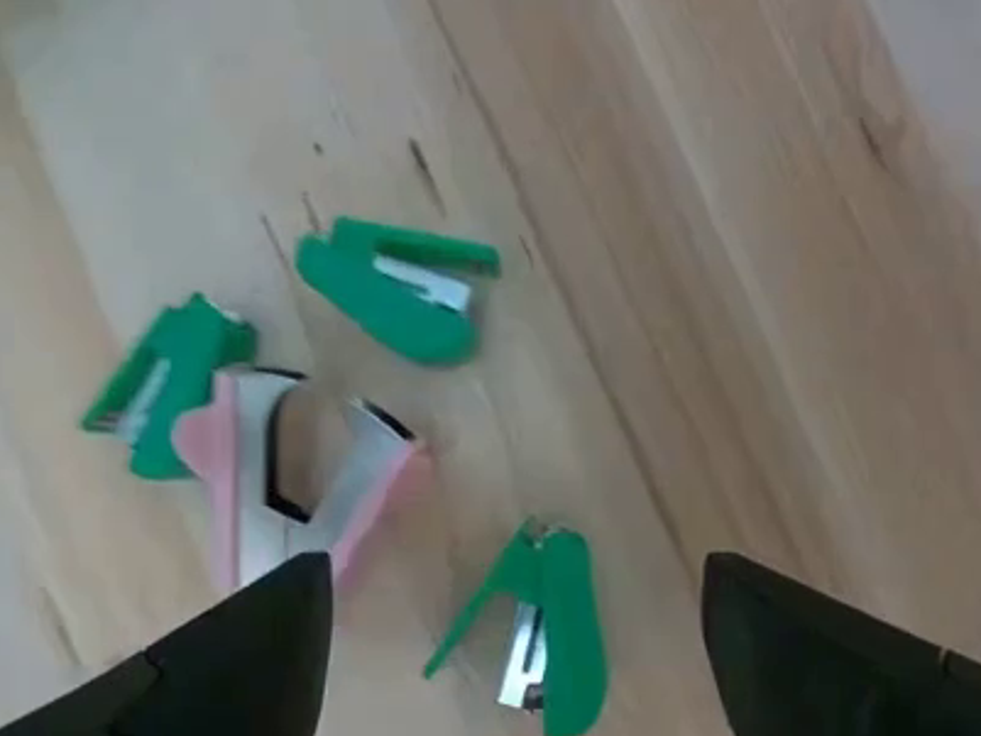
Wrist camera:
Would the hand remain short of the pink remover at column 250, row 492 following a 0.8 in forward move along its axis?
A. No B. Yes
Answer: B
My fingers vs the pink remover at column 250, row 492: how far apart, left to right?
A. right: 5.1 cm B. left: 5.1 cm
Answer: B
